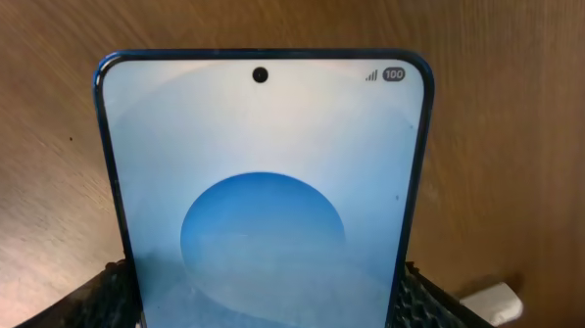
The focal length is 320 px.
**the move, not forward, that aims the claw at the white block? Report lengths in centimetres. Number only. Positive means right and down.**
[28.7, 26.5]

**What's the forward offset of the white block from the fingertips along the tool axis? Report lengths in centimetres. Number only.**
21.9

